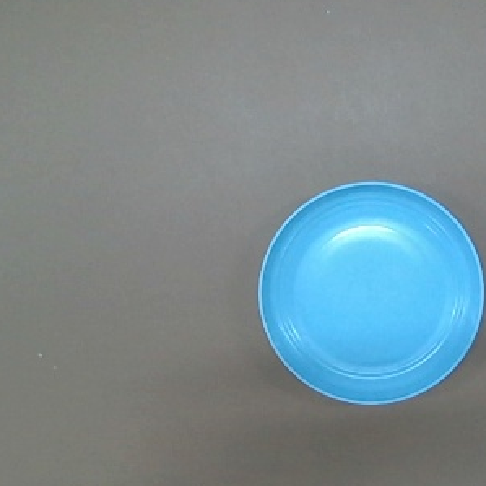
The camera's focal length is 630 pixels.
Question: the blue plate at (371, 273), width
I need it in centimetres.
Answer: About 19.7 cm, judging by the image.

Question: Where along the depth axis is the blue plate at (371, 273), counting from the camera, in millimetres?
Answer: Approximately 570 mm.

